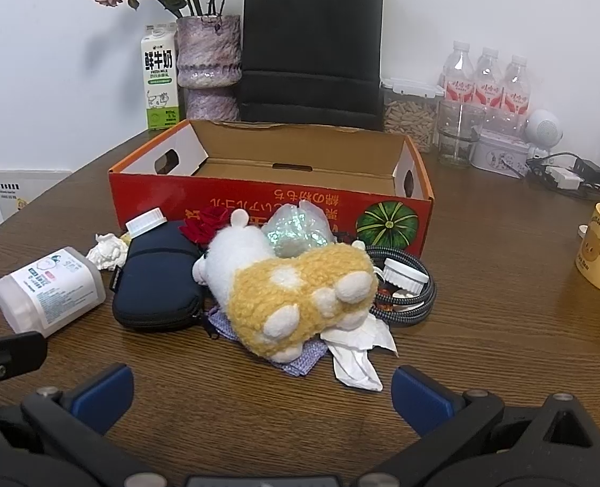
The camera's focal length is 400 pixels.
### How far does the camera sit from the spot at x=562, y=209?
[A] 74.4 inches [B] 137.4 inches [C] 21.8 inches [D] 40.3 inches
C

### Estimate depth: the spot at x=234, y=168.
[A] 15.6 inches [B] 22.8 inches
B

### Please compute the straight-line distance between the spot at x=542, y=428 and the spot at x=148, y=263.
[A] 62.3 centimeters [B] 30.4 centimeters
B

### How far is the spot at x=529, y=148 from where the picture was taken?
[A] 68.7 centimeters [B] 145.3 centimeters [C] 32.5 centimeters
A

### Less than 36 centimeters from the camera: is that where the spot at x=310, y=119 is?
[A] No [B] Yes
A

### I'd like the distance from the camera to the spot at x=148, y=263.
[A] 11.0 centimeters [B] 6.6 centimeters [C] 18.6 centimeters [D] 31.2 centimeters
D

